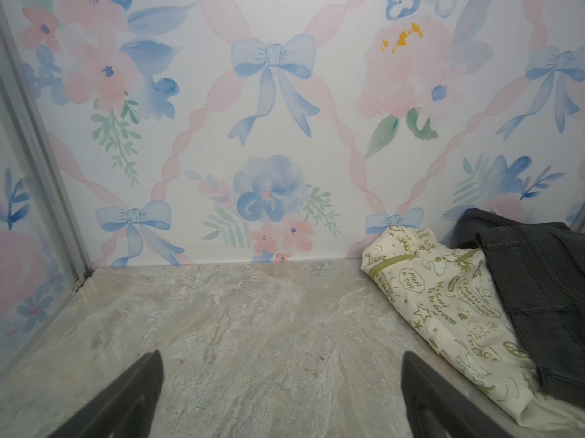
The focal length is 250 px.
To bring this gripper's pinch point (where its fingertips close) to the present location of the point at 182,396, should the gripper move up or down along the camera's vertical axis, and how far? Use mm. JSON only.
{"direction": "down", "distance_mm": 151}

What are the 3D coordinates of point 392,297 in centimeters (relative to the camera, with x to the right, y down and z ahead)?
(17.2, 12.8, 43.4)

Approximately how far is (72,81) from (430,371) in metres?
0.560

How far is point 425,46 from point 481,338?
46.5 centimetres

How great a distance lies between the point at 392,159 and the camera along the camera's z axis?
0.531 metres

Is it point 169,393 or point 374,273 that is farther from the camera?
point 374,273

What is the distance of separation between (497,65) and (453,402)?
631 millimetres

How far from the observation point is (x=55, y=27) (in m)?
0.352

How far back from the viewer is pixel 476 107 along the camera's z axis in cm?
51.8

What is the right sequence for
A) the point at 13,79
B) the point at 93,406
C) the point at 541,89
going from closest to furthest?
the point at 93,406
the point at 13,79
the point at 541,89

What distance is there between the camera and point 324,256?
23.39 inches

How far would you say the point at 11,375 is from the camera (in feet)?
0.948

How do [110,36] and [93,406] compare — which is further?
[110,36]

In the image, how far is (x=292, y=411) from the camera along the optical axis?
11.24 inches

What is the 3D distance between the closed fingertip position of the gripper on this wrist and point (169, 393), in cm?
28.8

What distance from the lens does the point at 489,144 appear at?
0.556 meters

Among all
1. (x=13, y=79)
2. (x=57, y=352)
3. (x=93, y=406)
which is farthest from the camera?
(x=13, y=79)

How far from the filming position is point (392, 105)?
0.489 metres

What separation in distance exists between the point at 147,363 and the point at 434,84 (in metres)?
0.590

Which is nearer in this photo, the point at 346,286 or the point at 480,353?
the point at 480,353

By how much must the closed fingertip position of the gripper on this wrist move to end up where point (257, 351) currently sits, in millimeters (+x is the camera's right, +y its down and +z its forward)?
(-45, 127, 257)

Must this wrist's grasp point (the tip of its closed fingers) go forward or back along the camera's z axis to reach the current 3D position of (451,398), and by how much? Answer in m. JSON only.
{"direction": "back", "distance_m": 0.023}

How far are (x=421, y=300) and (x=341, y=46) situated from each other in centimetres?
42.6

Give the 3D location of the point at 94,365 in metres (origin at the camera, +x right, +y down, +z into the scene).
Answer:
(-0.267, 0.184, 0.310)

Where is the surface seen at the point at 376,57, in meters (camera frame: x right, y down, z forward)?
(0.147, -0.268, 0.452)

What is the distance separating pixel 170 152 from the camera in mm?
447
